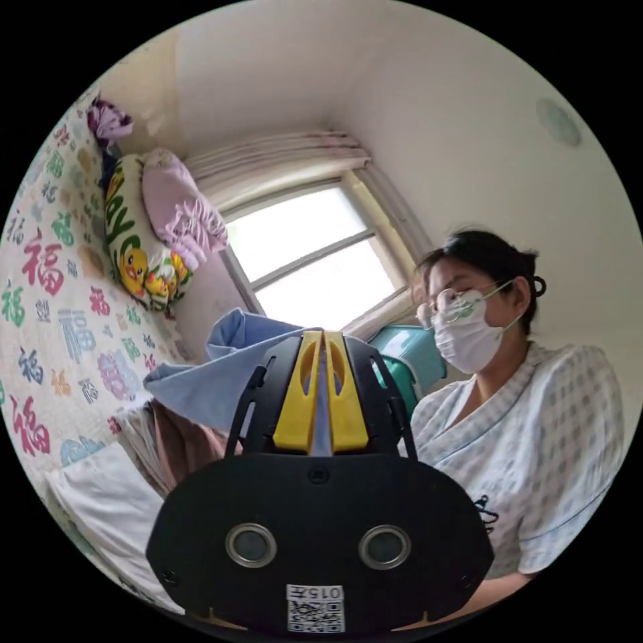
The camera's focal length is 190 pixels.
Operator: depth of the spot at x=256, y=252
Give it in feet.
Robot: 6.0
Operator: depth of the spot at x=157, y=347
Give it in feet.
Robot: 3.2
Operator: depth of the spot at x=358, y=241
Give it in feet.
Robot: 7.0
